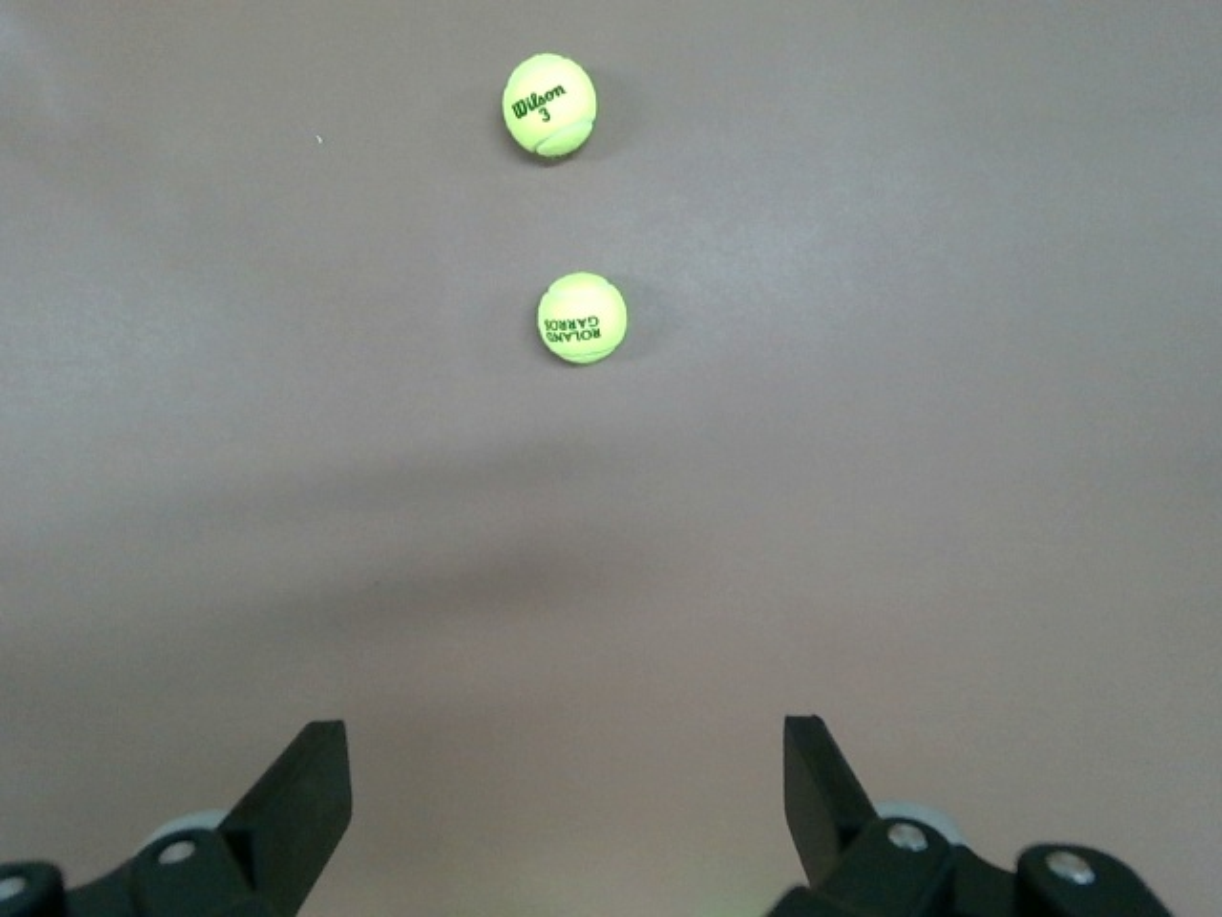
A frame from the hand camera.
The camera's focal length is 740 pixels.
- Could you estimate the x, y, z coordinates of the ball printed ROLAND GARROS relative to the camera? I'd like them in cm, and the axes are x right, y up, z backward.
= [-2.4, 10.4, -54.4]
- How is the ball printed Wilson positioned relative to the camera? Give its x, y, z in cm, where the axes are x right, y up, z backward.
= [-4.7, 25.2, -51.8]
